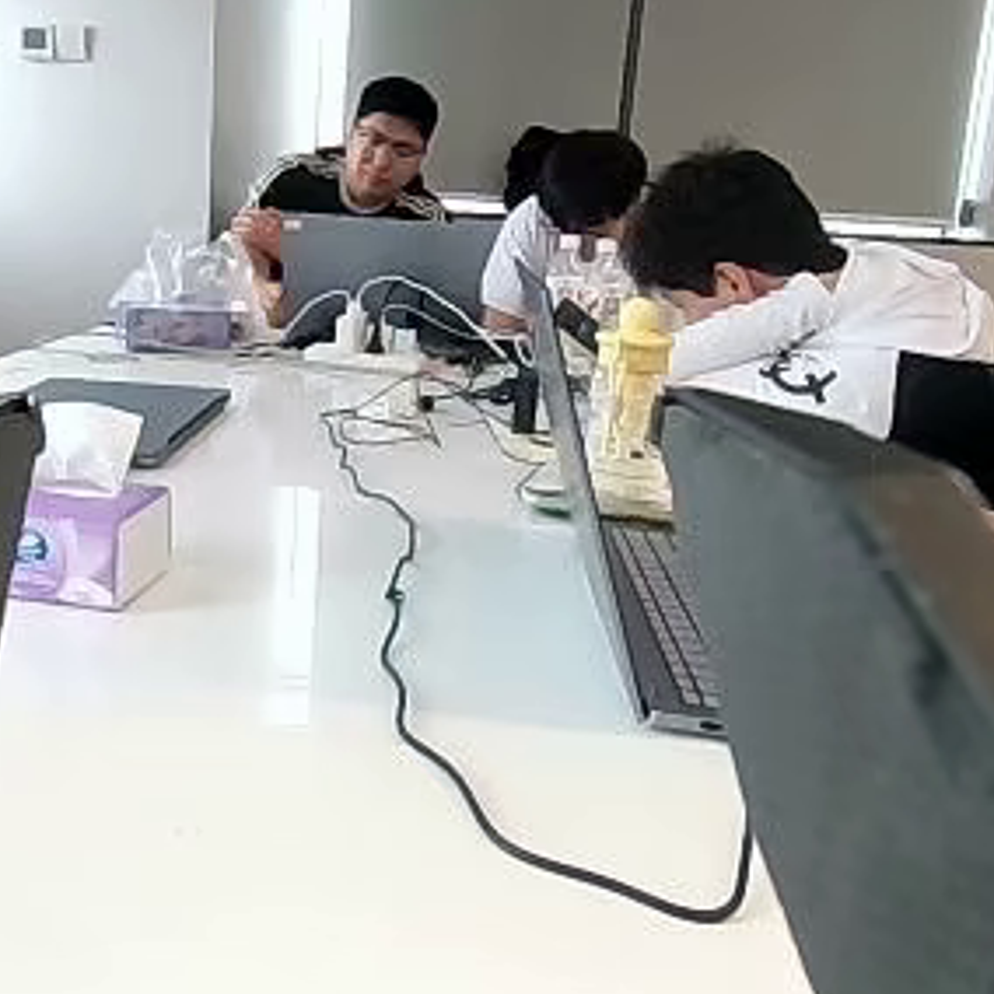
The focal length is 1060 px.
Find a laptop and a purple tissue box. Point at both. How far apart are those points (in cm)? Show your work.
Laptop: at (649, 607), depth ≈ 70.1 cm
Purple tissue box: at (89, 551), depth ≈ 68.2 cm
Difference in the image plane ≈ 36.7 cm
Depth difference = 70.1 − 68.2 = 1.9 cm
Straight-line distance = √(difference in the image plane² + depth difference²) = √(36.7² + 1.9²) = 36.7 cm
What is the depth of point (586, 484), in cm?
77.5
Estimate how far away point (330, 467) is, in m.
1.060
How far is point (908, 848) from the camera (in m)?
0.065
